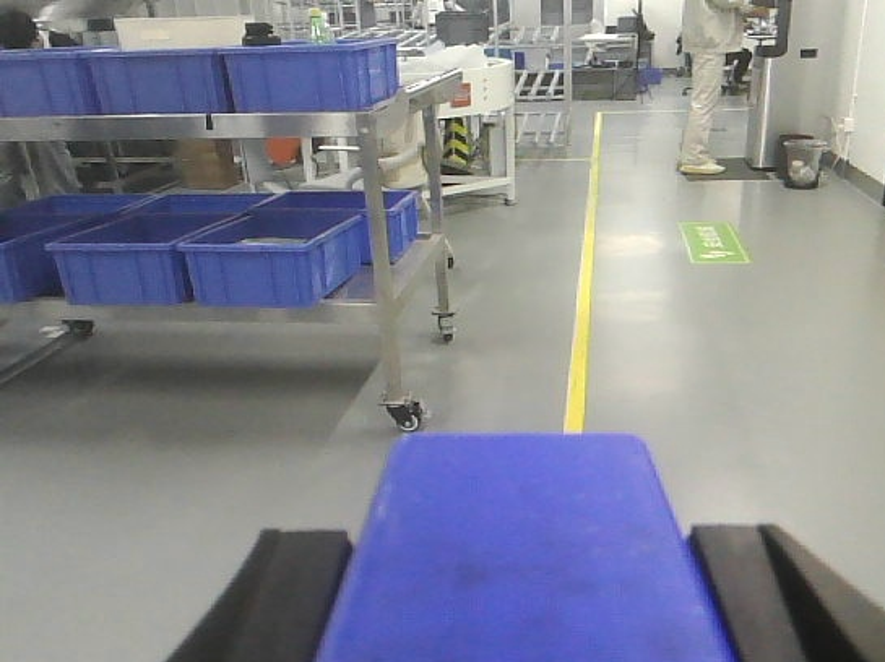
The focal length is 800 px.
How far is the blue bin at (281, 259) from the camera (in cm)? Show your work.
Actual size ≈ 45.3 cm
Opposite edges: (187, 259), (359, 259)
Size in the image = 359 - 187 = 172 px
Distance = focal length * actual size / size in the image = 800 * 45.3 / 172 = 210.7 cm
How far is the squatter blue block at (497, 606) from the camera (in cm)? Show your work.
Actual size ≈ 4.1 cm
Opposite edges: (335, 606), (713, 606)
Size in the image = 713 - 335 = 378 px
Distance = focal length * actual size / size in the image = 800 * 4.1 / 378 = 8.7 cm
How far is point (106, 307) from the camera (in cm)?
208.5
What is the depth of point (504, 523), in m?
0.10
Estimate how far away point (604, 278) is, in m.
3.27
